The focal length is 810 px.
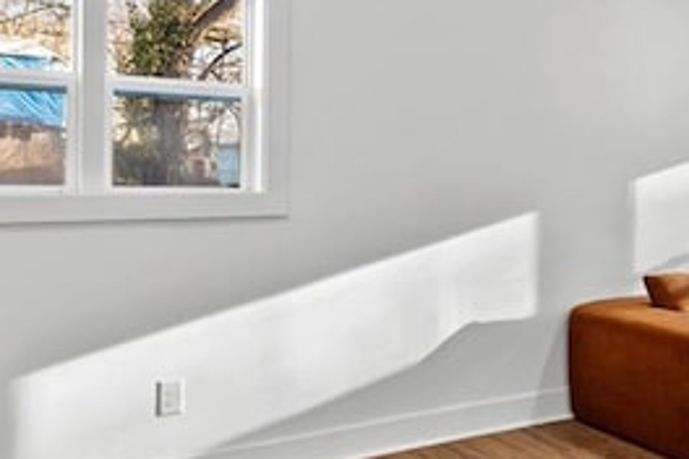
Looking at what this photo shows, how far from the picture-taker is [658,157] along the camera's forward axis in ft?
14.6

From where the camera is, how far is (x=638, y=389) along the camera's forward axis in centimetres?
369

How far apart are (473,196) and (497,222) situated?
0.62 feet

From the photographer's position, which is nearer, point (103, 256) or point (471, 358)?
point (103, 256)

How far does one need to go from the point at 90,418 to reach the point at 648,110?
322cm

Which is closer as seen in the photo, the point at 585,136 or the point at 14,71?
the point at 14,71

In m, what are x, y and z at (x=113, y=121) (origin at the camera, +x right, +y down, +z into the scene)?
(-0.88, -0.43, 3.27)

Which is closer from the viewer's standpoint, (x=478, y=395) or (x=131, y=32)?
(x=131, y=32)

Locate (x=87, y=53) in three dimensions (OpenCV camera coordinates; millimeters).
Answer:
(-952, -673, 3177)

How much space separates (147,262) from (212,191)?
38cm

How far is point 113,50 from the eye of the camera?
128 inches

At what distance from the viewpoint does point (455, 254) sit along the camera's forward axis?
12.7ft

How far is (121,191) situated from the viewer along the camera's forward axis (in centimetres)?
325

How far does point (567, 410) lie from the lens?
4191mm

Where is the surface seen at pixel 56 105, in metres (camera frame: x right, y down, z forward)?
(-1.06, -0.47, 3.18)

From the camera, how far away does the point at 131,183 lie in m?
3.32

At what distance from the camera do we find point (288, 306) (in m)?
3.51

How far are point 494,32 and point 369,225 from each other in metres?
1.16

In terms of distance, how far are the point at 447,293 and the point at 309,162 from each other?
0.93 metres

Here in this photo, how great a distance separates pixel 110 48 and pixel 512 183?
196 centimetres

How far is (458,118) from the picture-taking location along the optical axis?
12.6ft
